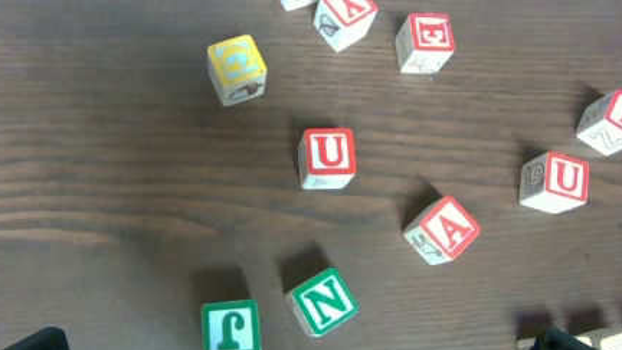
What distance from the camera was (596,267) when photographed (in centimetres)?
33.0

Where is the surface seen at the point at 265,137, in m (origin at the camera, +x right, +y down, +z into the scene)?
(-0.031, -0.025, 0.317)

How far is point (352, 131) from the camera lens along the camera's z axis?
0.33 meters

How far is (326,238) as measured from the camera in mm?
303

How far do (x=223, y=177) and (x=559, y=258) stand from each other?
0.777ft

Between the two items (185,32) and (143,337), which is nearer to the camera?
(143,337)

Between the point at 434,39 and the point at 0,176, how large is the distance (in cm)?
29.5

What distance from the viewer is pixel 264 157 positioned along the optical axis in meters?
0.31

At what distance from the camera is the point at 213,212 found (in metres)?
0.30

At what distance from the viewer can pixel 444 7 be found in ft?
1.24

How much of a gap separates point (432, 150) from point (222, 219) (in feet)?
0.51

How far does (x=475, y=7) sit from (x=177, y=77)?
0.24 meters

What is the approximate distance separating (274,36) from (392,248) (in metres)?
0.17

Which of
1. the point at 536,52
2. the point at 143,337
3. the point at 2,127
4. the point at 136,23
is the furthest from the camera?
the point at 536,52

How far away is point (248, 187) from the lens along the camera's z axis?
0.999ft

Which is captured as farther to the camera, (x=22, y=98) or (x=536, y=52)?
(x=536, y=52)

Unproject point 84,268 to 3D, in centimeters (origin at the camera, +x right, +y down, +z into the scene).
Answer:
(-13.5, 5.6, 27.2)

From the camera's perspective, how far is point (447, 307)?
30.3 centimetres

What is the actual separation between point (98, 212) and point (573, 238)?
0.32m

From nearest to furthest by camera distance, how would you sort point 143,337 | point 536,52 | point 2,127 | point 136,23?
1. point 143,337
2. point 2,127
3. point 136,23
4. point 536,52

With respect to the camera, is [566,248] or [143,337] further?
[566,248]

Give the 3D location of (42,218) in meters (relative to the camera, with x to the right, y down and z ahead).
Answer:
(-0.163, 0.026, 0.277)

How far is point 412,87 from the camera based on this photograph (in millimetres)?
350
